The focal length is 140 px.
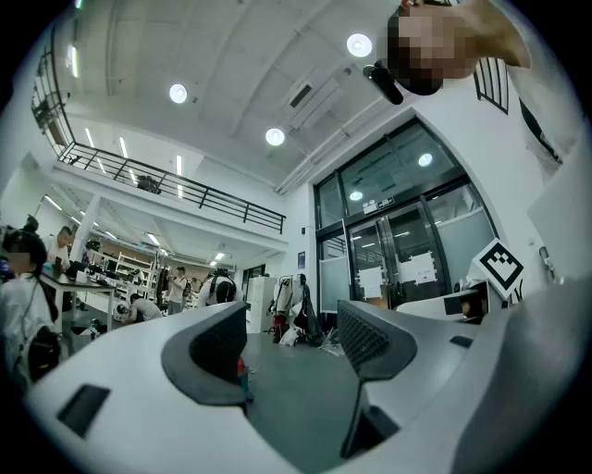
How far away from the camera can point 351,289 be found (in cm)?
259.2

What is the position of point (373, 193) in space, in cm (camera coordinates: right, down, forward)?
(181.5, -90.7, 290.6)

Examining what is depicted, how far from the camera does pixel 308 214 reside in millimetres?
4014

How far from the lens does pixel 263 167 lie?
4776mm

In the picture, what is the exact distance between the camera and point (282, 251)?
4.356 m

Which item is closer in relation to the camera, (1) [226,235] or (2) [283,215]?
(1) [226,235]

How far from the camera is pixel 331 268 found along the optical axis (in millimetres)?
3314

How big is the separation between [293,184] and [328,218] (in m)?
1.916

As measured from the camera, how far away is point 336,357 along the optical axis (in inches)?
70.35

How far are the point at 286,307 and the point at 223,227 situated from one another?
8.233ft

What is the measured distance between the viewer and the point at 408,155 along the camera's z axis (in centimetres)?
228.7

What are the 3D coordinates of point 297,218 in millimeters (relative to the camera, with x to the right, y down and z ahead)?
(96, -485, 4387)

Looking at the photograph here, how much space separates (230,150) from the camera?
13.273 ft

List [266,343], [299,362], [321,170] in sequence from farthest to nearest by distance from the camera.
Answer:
[321,170] → [266,343] → [299,362]

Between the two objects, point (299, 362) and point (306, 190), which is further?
point (306, 190)

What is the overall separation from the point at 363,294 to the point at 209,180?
16.330ft

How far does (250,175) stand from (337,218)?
3.304 meters
